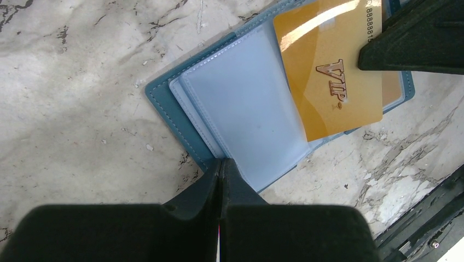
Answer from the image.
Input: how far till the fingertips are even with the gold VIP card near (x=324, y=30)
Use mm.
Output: 46 mm
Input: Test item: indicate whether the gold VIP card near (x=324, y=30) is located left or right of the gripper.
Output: Right
